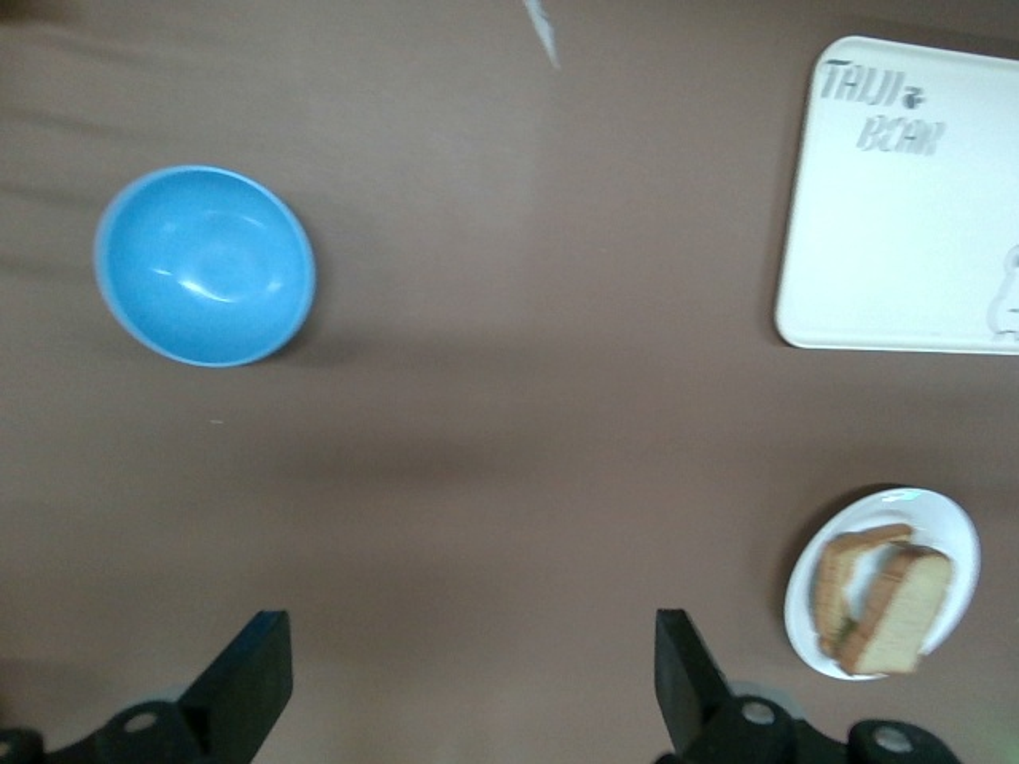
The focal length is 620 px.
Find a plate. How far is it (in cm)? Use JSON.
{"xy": [940, 521], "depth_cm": 63.7}
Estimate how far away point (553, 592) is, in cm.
59.0
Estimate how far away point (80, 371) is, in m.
0.460
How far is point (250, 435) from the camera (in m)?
0.497
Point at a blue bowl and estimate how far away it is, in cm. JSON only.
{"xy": [203, 255], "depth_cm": 44.6}
